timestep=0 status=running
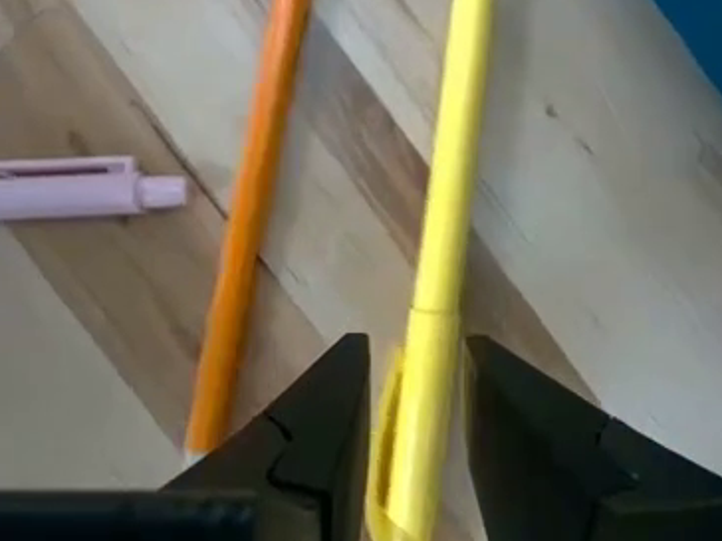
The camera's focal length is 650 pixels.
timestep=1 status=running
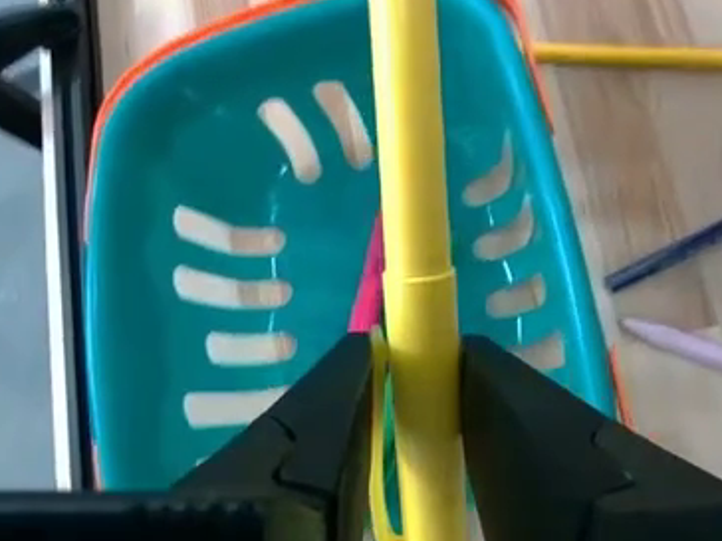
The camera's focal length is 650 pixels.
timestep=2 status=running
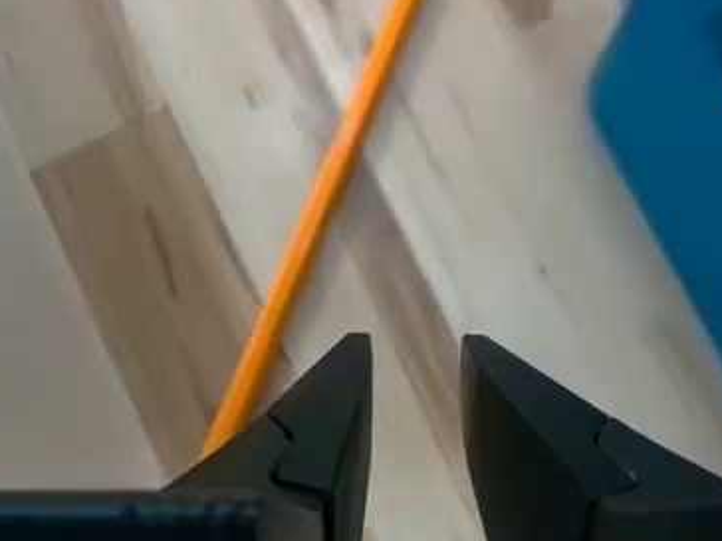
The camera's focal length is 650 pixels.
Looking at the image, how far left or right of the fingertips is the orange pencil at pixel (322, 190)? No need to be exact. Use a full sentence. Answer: Compared with the fingertips, the orange pencil at pixel (322, 190) sits off to the side by 0.02 metres to the left.
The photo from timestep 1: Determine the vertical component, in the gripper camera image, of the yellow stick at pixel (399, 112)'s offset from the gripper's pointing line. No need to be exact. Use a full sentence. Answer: The end-effector-frame vertical offset from the gripper line to the yellow stick at pixel (399, 112) comes out to 0.04 metres up.
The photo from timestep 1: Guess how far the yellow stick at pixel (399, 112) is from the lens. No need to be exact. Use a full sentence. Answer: The z-distance from the camera to the yellow stick at pixel (399, 112) is 0.10 metres.
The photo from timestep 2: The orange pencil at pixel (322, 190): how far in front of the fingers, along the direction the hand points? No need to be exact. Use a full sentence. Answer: Only counting the approach direction, the orange pencil at pixel (322, 190) is forward of the fingertip plane by 0.08 metres.
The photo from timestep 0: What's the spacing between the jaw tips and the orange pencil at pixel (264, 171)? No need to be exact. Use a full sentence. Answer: From the end effector fingertips to the orange pencil at pixel (264, 171) it is 0.06 metres.
